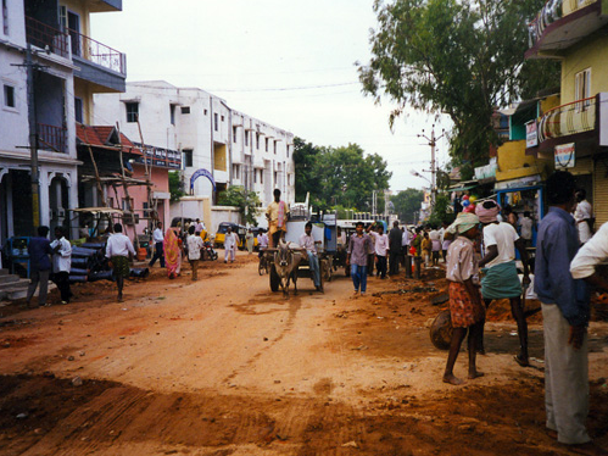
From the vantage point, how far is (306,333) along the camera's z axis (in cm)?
937

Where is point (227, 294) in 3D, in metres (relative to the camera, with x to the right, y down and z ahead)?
(-2.11, 1.83, 14.90)

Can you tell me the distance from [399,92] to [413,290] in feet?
48.0

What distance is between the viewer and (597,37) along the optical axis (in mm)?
15771

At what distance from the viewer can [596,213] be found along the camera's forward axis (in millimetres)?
15781

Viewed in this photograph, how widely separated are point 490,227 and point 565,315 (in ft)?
9.93

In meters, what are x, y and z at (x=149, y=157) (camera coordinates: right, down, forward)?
(-9.33, -4.22, 32.76)

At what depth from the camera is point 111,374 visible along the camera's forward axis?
676 cm

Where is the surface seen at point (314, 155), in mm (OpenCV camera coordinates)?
(1414, -9303, 69500)

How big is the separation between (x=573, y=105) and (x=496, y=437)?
15047mm

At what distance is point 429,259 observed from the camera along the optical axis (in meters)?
25.1

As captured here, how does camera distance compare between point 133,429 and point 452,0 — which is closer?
point 133,429

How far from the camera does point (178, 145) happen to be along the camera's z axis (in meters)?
44.8

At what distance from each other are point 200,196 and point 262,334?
33.8 m

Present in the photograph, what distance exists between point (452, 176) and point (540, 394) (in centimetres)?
3844

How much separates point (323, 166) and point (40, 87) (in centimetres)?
5195

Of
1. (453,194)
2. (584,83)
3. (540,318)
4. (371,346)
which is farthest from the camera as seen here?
(453,194)

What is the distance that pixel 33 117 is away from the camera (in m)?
16.7

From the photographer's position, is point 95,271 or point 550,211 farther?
point 95,271

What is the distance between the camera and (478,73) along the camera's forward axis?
81.8ft

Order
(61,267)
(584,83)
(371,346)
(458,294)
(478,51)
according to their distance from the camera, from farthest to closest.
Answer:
(478,51) → (584,83) → (61,267) → (371,346) → (458,294)

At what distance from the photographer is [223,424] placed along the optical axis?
497 cm

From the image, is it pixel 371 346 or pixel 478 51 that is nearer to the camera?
pixel 371 346
